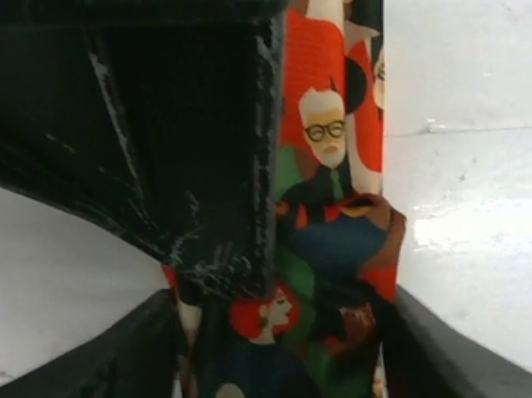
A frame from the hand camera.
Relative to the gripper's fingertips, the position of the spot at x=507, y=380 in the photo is lower.
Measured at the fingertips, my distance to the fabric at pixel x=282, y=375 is 26 millimetres.
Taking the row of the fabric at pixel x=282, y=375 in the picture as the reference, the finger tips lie above it.
